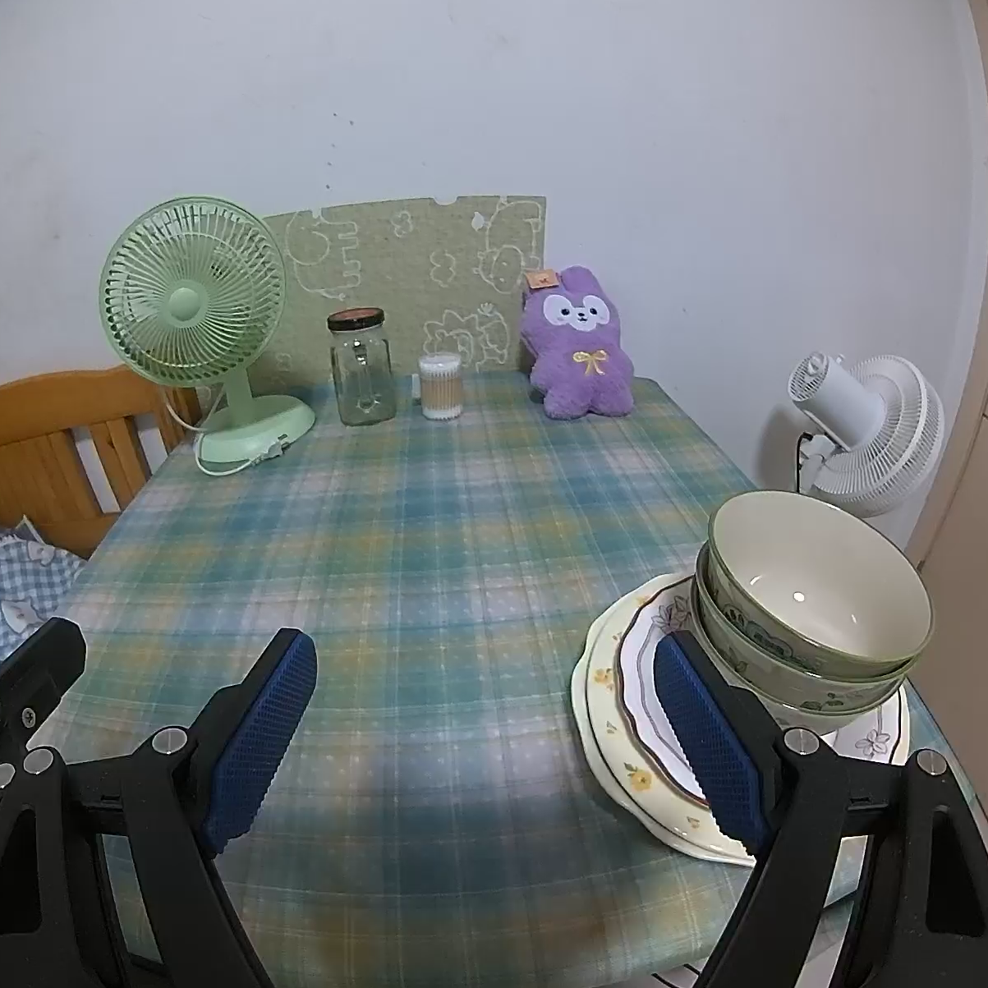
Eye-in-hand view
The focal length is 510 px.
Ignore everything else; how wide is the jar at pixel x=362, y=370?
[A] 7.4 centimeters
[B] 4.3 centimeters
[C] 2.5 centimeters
A
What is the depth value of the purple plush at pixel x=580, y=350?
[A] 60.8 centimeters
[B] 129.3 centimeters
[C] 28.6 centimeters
A
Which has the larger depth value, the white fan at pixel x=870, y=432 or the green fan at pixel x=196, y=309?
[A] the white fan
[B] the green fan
A
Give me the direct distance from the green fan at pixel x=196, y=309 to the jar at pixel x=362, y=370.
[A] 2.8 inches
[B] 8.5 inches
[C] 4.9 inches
B
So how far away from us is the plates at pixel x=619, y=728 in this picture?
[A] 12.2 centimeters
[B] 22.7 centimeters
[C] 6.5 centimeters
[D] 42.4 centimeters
B
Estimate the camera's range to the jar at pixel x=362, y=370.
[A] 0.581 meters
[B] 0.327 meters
A
